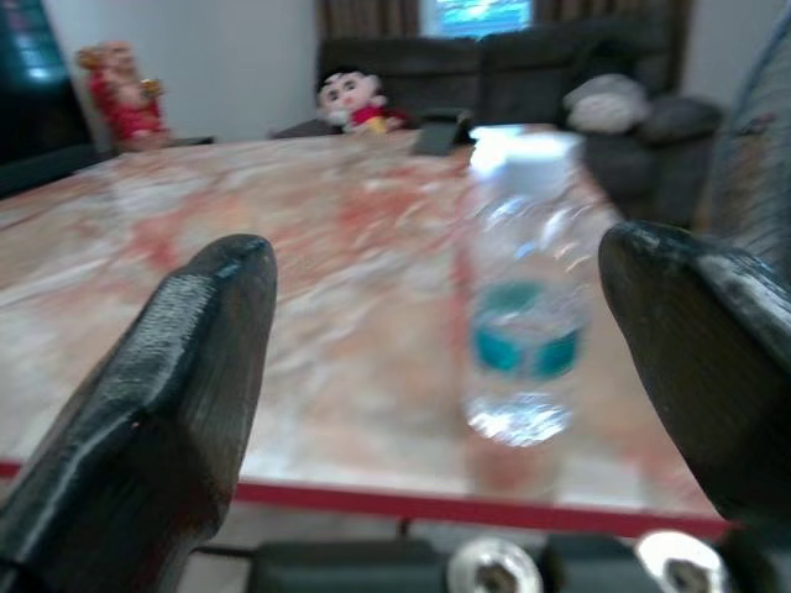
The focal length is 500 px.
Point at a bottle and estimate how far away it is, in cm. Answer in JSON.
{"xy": [525, 320], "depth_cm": 20.3}
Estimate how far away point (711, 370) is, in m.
0.07
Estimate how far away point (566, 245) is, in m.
0.20
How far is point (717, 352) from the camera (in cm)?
6.6
